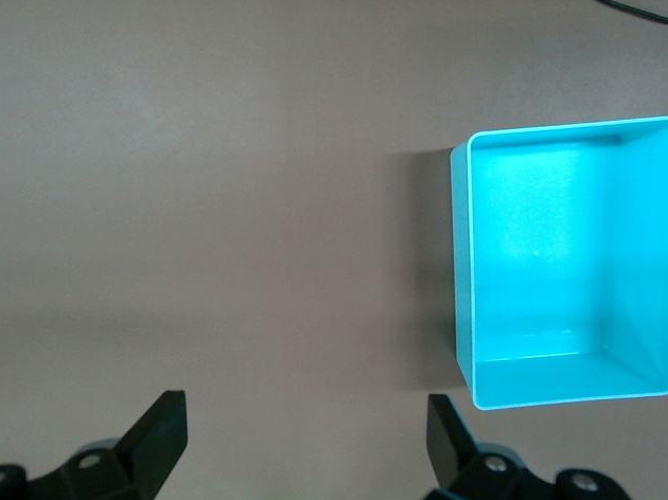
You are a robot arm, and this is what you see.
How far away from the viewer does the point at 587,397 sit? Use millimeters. about 462 millimeters
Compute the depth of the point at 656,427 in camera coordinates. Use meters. about 0.597 meters
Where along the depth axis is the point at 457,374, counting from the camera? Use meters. about 0.583 meters
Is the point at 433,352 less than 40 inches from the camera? yes
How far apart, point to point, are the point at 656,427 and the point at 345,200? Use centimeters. about 57.0 centimeters
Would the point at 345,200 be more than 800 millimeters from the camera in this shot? no
